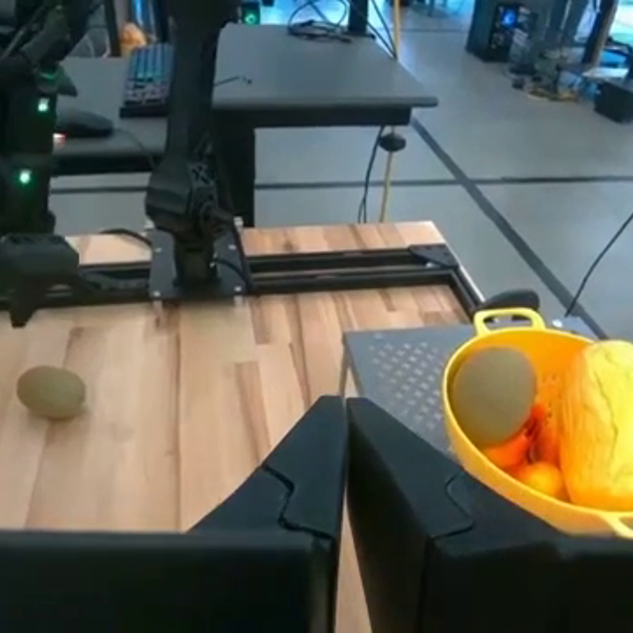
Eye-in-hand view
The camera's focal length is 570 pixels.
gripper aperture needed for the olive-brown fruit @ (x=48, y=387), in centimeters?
Looks like 7 centimeters.
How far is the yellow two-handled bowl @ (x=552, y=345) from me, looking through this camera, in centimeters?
Close to 41 centimeters.
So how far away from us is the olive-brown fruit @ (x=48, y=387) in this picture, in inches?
23 inches, roughly.
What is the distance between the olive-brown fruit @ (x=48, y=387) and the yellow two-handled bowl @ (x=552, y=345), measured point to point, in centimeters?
Looks like 48 centimeters.
